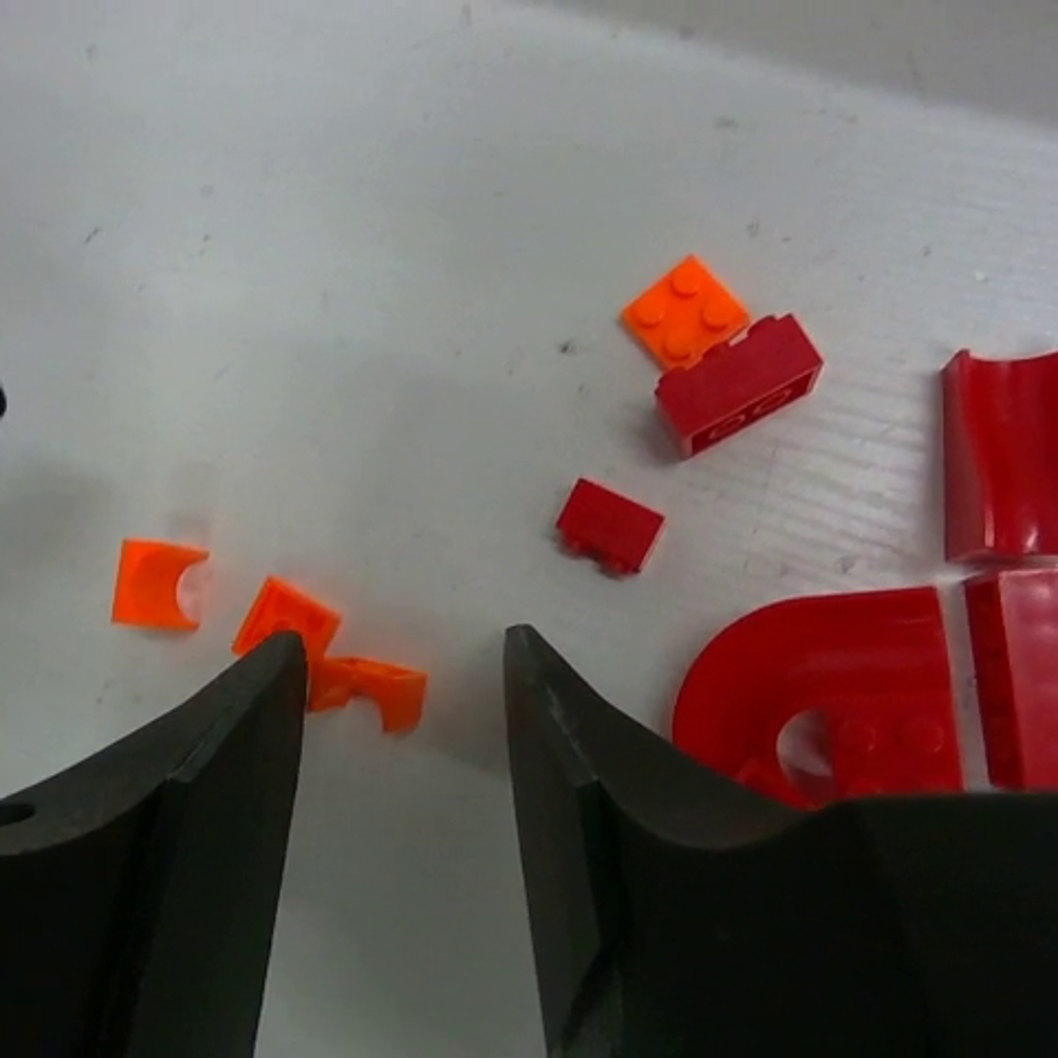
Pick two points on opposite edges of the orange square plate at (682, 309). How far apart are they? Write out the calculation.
True size ~ 1.6 cm
Edges: (646, 349), (722, 285)
Apparent size = sqrt((722 - 646)**2 + (349 - 285)**2) = 99 px
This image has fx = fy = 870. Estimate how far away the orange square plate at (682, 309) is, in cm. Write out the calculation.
Distance from the camera = focal length * true size / apparent size = 870 * 1.6 / 99 = 14.1 cm
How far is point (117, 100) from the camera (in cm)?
19.5
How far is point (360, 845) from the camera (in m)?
0.157
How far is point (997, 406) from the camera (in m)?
0.128
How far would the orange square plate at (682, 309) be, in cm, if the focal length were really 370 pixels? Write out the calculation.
Distance from the camera = focal length * true size / apparent size = 370 * 1.6 / 99 = 6.0 cm
